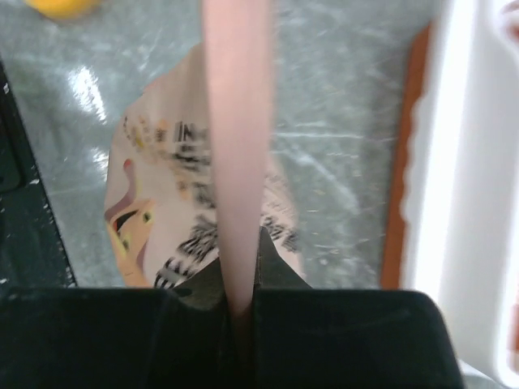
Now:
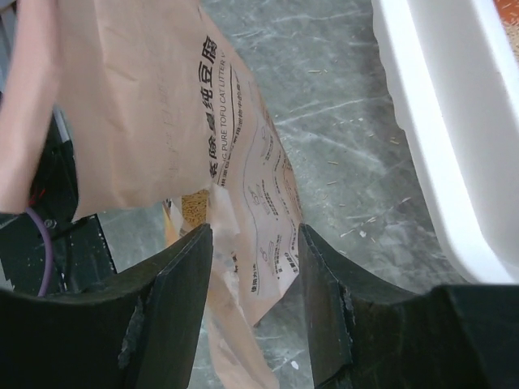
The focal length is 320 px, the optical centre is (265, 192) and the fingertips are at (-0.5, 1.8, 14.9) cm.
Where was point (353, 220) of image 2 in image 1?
[319, 249]
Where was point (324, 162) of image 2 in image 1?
[311, 189]
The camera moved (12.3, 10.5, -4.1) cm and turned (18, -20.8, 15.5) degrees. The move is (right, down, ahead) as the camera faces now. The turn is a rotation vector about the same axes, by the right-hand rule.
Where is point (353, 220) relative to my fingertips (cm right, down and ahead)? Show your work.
In image 1: (319, 249)
Lens distortion: small
Corrected for the turn = (319, 249) rotated by (-18, 20.8, -15.5) degrees = (502, 341)
Shift in x = 502 − 353 = 149 px
Pixels from centre = 502 − 265 = 237 px
Depth = (focal length × move right − pixels from centre × move ahead) ÷ shift = (320 × 12.3 − 237 × (-4.1)) ÷ 149 = (3936 − (-971.7)) ÷ 149 = 4907.7 ÷ 149 = 32.9 cm
Right of the camera = (x − centre x) × depth ÷ focal length = (353 − 265) × 32.9 ÷ 320 = 9.0 cm
Down from the camera = (y − centre y) × depth ÷ focal length = (220 − 192) × 32.9 ÷ 320 = 2.9 cm
Offset = (right, down, depth) − fingertips = (9.0, 2.9, 32.9) − (-0.5, 1.8, 14.9) = (9.5, 1.1, 18.0) cm
Between the fingers? no
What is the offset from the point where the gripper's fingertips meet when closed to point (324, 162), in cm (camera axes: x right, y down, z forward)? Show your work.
In image 1: (311, 189)
Lens distortion: small
Corrected for the turn = (311, 189) rotated by (-18, 20.8, -15.5) degrees = (459, 266)
Shift in x = 459 − 324 = 135 px
Pixels from centre = 459 − 265 = 194 px
Depth = (focal length × move right − pixels from centre × move ahead) ÷ shift = (320 × 12.3 − 194 × (-4.1)) ÷ 135 = (3936 − (-795.4)) ÷ 135 = 4731.4 ÷ 135 = 35.0 cm
Right of the camera = (x − centre x) × depth ÷ focal length = (324 − 265) × 35.0 ÷ 320 = 6.5 cm
Down from the camera = (y − centre y) × depth ÷ focal length = (162 − 192) × 35.0 ÷ 320 = -3.3 cm
Offset = (right, down, depth) − fingertips = (6.5, -3.3, 35.0) − (-0.5, 1.8, 14.9) = (7.0, -5.1, 20.1) cm
Between the fingers? no
